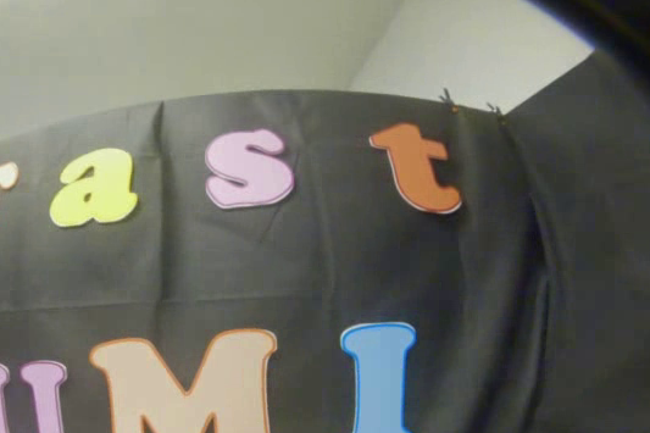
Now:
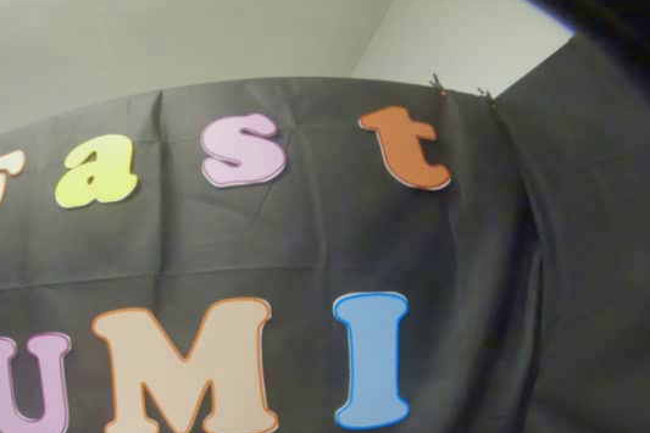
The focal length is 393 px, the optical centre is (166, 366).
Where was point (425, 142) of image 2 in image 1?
[436, 162]
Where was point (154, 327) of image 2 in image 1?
[155, 358]
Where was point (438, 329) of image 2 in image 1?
[444, 360]
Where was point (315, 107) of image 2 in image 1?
[324, 123]
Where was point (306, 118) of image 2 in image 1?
[315, 135]
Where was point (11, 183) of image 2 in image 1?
[4, 198]
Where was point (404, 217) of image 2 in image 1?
[413, 243]
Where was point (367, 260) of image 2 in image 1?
[375, 288]
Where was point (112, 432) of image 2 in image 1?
out of view
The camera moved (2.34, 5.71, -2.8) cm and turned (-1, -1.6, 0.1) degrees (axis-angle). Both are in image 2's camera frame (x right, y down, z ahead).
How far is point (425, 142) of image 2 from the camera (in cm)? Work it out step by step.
Same point in image 1: (436, 162)
Lens distortion: too large to triangulate
Depth by eye ≈ 60.6 cm
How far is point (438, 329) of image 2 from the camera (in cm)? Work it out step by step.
Same point in image 1: (444, 360)
Lens distortion: too large to triangulate
Depth by eye ≈ 65.6 cm
